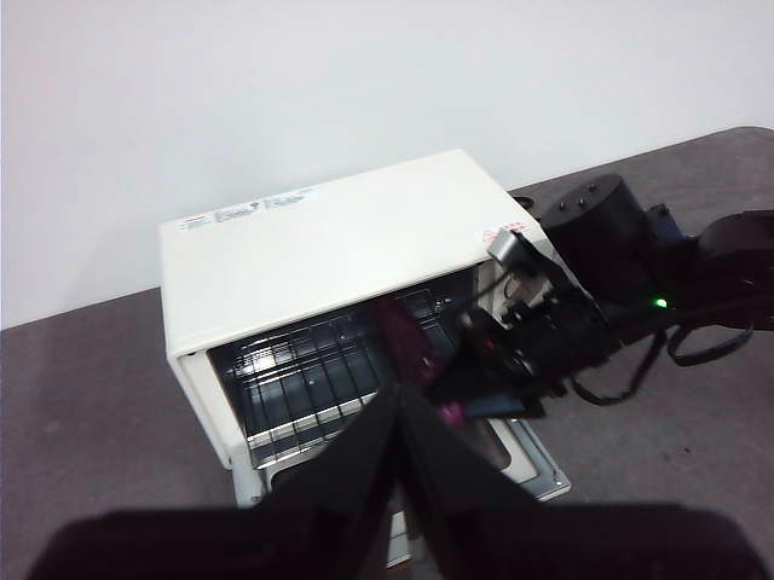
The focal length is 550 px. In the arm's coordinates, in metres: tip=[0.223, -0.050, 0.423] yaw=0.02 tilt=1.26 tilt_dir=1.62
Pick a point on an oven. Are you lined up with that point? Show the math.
Oven: at (340, 242)
Spot straight below the gripper: below the image
Error right in the image ≈ -0.072 m
Error up in the image ≈ 0.374 m
Image right, in the arm's axes = (cos(yaw), sin(yaw)) = (cos(0.02), sin(0.02)) = (1.000, 0.020)
Image up, in the arm's axes = (-sin(yaw), cos(yaw)) = (-0.020, 1.000)
Move = error right * image right + error up * image up = -0.072 * (1.000, 0.020) + 0.374 * (-0.020, 1.000) = (-0.079, 0.373) m
New position = tip + move = (0.223, -0.050) + (-0.079, 0.373) = (0.144, 0.323) m
Length of the move = sqrt((-0.079)^2 + 0.373^2) = 0.381 m
Lined up (within 0.02 m)? 0.381 >= 0.02, so no
